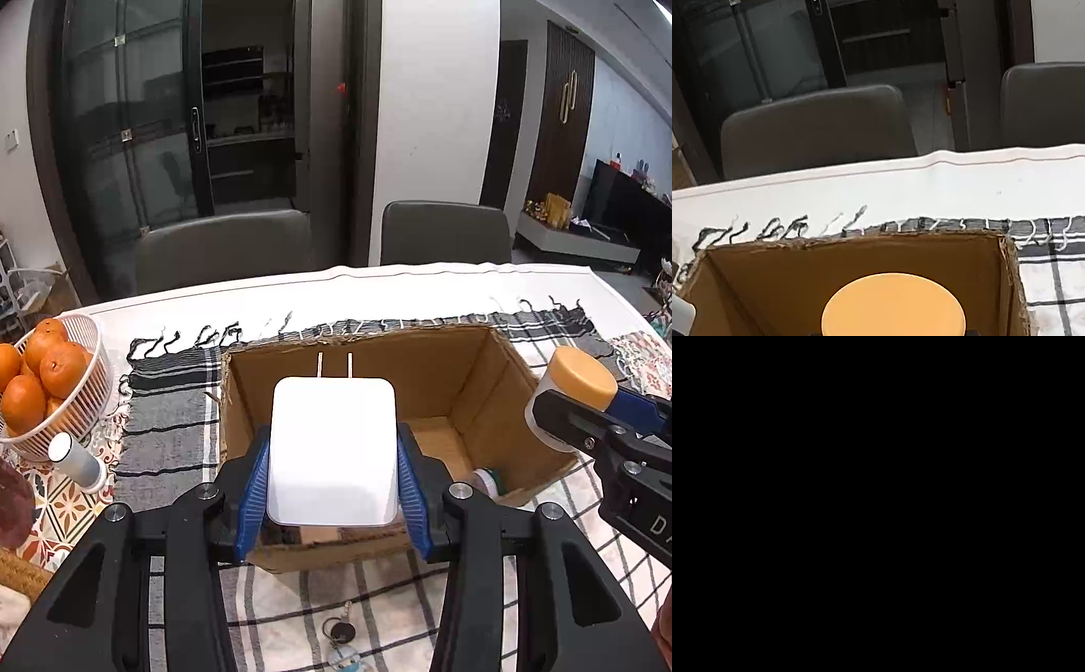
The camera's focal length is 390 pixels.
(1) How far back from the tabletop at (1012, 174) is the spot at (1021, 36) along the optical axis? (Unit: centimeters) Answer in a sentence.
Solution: With the tabletop at (1012, 174) set to zero depth, the spot at (1021, 36) sits at 71.2 centimeters.
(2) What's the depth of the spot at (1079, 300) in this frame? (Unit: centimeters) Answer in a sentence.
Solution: The range from the camera to the spot at (1079, 300) is 33.5 centimeters.
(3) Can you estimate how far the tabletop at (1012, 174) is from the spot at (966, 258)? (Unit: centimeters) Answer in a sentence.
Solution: From the spot at (966, 258) to the tabletop at (1012, 174) it is 33.0 centimeters.
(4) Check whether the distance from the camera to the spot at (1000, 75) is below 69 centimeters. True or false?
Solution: false
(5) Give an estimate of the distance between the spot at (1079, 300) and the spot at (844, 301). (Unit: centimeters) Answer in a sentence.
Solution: The actual distance between the spot at (1079, 300) and the spot at (844, 301) is close to 32.4 centimeters.
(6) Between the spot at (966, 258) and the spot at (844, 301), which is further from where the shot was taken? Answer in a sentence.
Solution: From the camera's viewpoint, the farther of the spot at (844, 301) and the spot at (966, 258) is the spot at (966, 258).
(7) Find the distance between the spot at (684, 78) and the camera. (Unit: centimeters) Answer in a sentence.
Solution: The range from the camera to the spot at (684, 78) is 162.3 centimeters.
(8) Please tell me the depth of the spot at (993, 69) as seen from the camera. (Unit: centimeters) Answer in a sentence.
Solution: The spot at (993, 69) appears at a camera distance of 156.5 centimeters.
